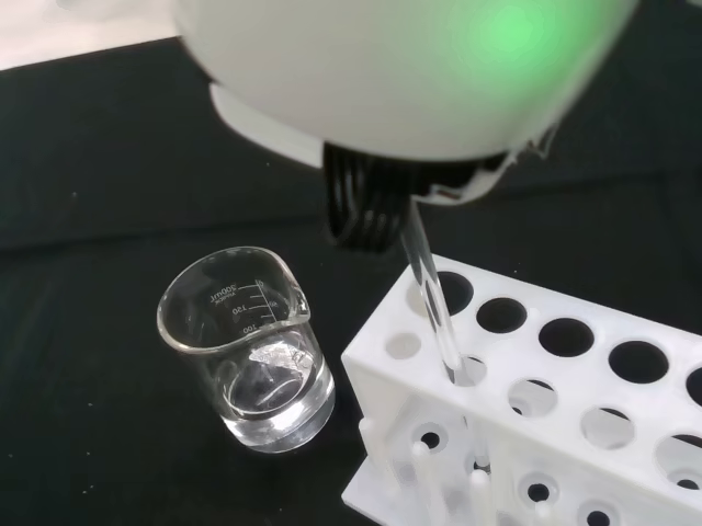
Guess how far the surface at (137, 101) is from the lens. Report lengths in centimetres.
Answer: Its depth is about 68.8 cm.
Which sits further from the lens, the surface at (134, 63) or the surface at (498, 213)?
Answer: The farther one is the surface at (134, 63).
how far away is the surface at (611, 172) from the camera in this shot
Report lengths in centimetres.
Answer: About 46.7 cm.
